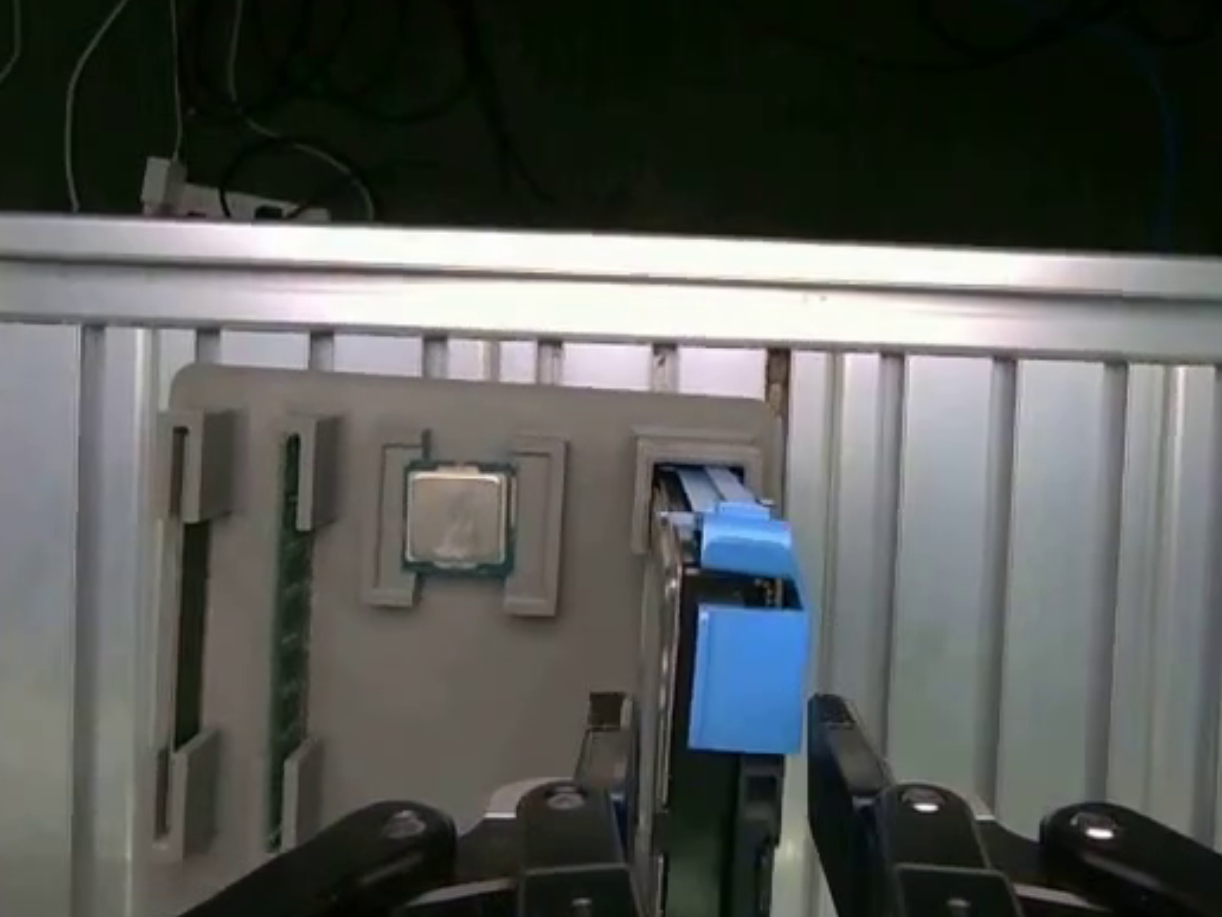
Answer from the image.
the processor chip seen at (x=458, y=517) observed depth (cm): 30.7
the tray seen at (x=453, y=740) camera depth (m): 0.322
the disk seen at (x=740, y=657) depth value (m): 0.169
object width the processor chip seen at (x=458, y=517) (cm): 3.6
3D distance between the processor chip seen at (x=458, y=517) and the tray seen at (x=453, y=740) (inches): 3.2
